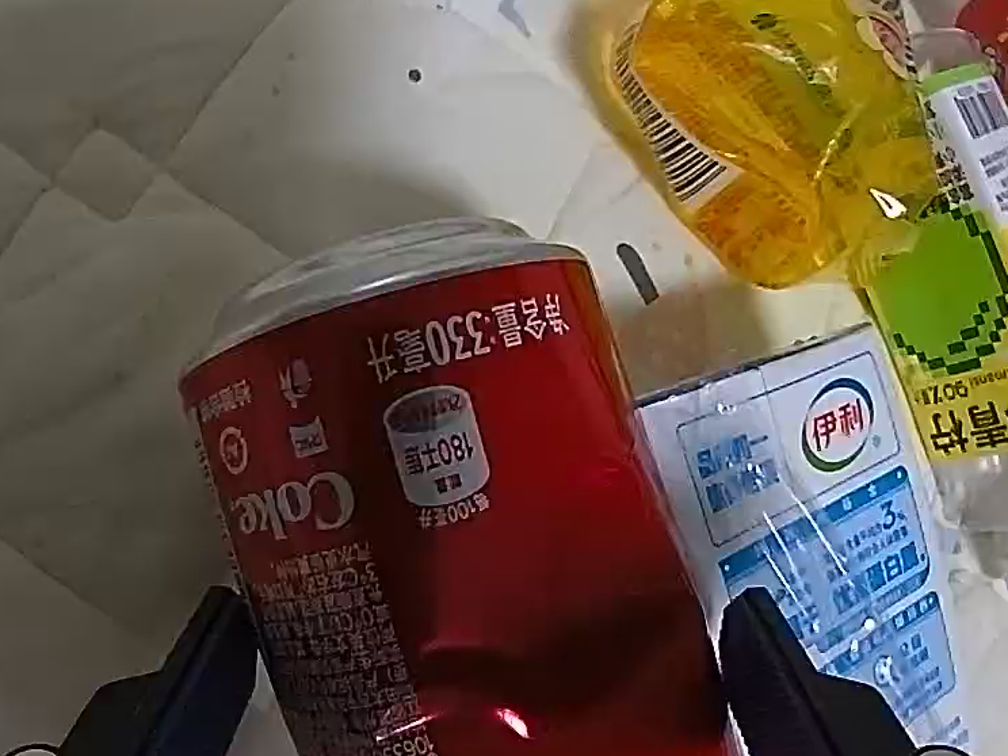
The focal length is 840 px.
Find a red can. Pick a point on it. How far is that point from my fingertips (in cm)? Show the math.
Where the fingertips would meet: at (486, 605), depth ≈ 13.1 cm
Red can: at (416, 431), depth ≈ 9.5 cm
Ahead = object depth − fingertip depth = 9.5 − 13.1 = -3.6 cm
Right of the fingertips ≈ -0.8 cm
Down from the fingertips ≈ -3.0 cm
Total distance = √(ahead² + right² + down²) = √((-3.6)² + (-0.8)² + (-3.0)²) = 4.8 cm
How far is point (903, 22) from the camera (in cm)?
16.3
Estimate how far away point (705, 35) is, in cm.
16.4
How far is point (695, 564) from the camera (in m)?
0.132
